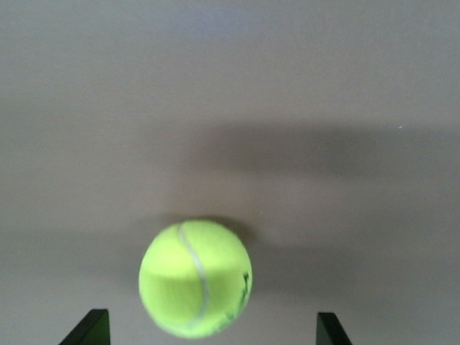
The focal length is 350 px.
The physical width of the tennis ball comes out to 5.8 cm.
